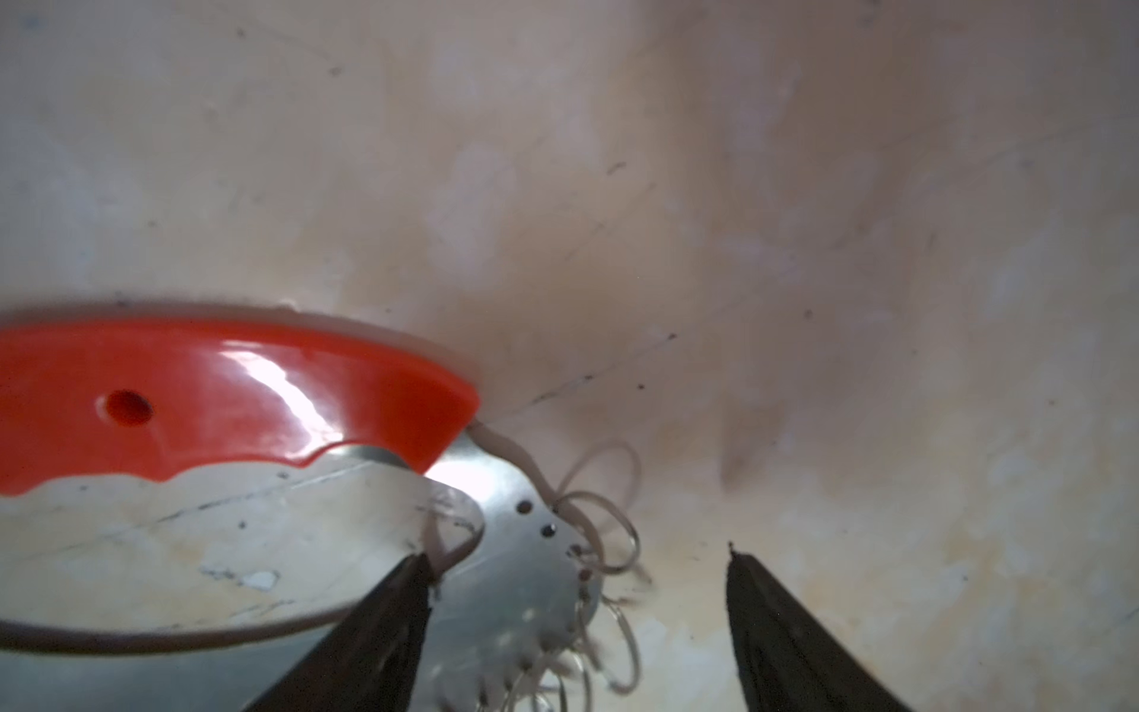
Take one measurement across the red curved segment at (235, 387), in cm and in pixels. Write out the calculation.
Actual span ≈ 2.6 cm
Edges: (232, 321), (239, 460)
Span in the image = sqrt((239 - 232)^2 + (460 - 321)^2) = 139 px
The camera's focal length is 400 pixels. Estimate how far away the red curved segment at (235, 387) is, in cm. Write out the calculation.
Distance from the camera = focal length * actual span / span in the image = 400 * 2.6 / 139 = 7.5 cm
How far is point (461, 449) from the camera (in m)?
0.090
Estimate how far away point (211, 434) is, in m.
0.076
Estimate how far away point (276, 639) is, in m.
0.098
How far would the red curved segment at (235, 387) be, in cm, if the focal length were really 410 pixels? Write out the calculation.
Distance from the camera = focal length * actual span / span in the image = 410 * 2.6 / 139 = 7.7 cm
